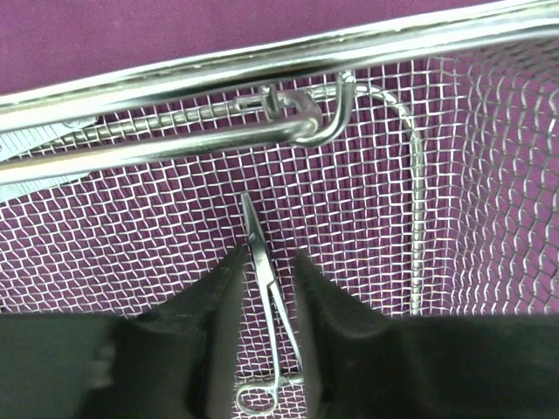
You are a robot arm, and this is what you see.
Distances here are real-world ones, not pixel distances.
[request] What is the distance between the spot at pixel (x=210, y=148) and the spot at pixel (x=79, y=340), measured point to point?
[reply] 0.043m.
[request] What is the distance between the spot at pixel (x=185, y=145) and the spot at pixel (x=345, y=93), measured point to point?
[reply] 0.032m.
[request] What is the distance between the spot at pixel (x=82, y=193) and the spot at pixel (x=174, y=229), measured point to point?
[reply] 0.039m.
